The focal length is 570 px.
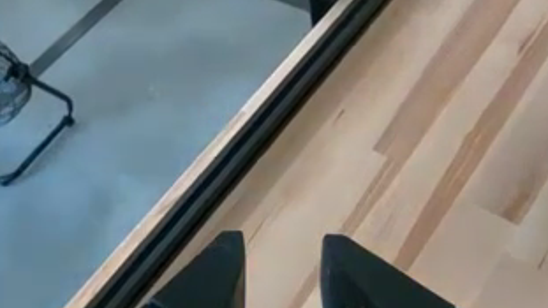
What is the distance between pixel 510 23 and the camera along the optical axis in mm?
490

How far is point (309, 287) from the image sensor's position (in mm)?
382

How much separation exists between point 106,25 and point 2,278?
0.923 metres

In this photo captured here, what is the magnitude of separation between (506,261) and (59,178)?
1408mm

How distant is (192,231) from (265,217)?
0.176 ft

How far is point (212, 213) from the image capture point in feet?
1.389

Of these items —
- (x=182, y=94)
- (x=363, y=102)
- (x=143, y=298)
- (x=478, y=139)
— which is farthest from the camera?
(x=182, y=94)

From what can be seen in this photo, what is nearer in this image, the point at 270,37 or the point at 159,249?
the point at 159,249

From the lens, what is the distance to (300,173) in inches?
17.10

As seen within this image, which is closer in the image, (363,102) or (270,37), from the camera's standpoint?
(363,102)

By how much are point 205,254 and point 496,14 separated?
0.471 m

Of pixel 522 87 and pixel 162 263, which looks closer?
pixel 162 263

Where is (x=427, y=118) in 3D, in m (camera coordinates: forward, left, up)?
(0.447, -0.116, 0.027)

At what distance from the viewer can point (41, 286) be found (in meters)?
1.379

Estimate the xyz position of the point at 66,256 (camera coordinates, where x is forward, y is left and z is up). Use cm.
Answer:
(141.6, 53.3, -26.1)

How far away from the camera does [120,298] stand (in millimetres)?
380

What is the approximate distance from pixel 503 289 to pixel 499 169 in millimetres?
90

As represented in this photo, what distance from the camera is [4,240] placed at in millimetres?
1471

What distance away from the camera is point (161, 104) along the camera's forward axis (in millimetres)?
1666

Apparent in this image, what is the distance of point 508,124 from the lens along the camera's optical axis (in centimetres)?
43.4

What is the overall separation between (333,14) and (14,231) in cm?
127.4

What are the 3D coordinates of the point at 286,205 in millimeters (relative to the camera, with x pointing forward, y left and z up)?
(420, -8, -38)

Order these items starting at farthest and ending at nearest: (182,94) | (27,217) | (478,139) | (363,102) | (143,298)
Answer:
(182,94)
(27,217)
(363,102)
(478,139)
(143,298)
